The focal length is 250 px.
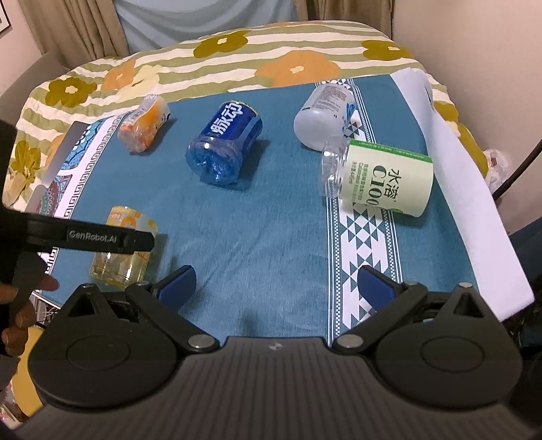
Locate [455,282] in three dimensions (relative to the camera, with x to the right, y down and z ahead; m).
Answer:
(0.157, 0.065, 0.172)

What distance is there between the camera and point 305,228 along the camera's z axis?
10.00 inches

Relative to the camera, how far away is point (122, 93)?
0.911m

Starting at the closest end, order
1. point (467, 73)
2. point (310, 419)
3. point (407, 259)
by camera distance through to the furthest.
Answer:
point (310, 419) → point (407, 259) → point (467, 73)

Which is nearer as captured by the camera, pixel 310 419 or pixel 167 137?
pixel 310 419

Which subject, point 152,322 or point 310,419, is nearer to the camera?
point 310,419

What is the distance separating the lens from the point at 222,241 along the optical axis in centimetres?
25.9

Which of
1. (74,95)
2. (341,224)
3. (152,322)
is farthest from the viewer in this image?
(74,95)

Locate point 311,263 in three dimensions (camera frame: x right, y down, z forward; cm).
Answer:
(3.5, 5.2, 23.3)

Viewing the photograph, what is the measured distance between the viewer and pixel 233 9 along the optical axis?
1.175 m

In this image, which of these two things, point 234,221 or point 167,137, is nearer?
point 234,221

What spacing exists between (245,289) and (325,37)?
1.059 m

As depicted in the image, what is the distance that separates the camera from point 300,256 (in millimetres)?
239

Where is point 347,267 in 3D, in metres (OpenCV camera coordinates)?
(0.068, 0.055, 0.225)

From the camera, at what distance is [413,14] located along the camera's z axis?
0.775 m

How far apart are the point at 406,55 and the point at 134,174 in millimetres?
962

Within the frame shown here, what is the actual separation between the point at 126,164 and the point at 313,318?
0.352 meters

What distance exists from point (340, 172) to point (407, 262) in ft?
0.362

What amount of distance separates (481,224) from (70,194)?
1.887ft

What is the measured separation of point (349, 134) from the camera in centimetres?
31.4

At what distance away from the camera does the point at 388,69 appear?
2.203ft

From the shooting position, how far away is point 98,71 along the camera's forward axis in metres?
1.067

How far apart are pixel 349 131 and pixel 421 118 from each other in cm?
10.8
